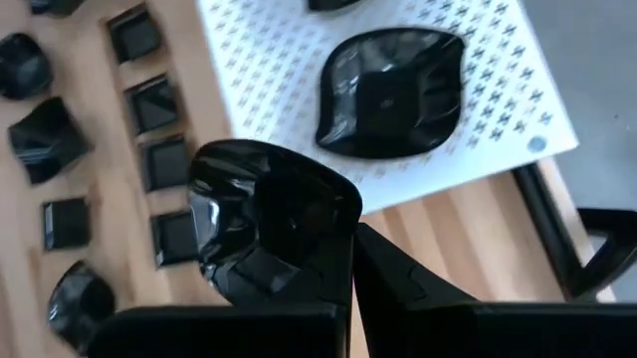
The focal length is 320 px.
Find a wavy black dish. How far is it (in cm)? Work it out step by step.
Pixel: (390, 76)
Opposite edges: (320, 88), (460, 97)
Size in the image = √((460 - 320)² + (97 - 88)²) = 140 px
Physical size ≈ 9.2 cm
Distance = focal length · physical size / size in the image = 320 · 9.2 / 140 = 21.0 cm
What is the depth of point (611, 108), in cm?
110.2
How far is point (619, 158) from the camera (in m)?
1.082
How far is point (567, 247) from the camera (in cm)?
31.0
